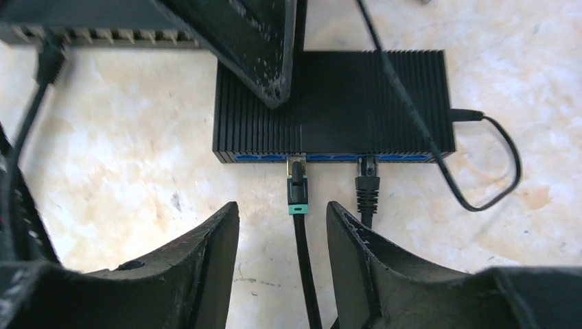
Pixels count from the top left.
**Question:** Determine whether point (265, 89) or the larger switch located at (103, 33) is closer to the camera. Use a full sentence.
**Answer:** Between point (265, 89) and the larger switch located at (103, 33), the one closer to the camera is point (265, 89).

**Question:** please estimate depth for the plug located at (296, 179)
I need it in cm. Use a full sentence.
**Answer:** The plug located at (296, 179) has a depth from the camera of 17.5 centimetres.

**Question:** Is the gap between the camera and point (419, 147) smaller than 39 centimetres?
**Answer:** Yes.

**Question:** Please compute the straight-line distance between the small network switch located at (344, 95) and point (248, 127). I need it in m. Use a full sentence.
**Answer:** A straight line from the small network switch located at (344, 95) to point (248, 127) would be 0.060 metres long.

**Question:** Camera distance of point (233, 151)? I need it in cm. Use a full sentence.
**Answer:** From the viewpoint of this photo, point (233, 151) is 17.1 centimetres away.

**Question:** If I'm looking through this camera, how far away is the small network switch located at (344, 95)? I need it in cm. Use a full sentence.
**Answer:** Relative to the camera, the small network switch located at (344, 95) sits at a depth of 17.5 centimetres.

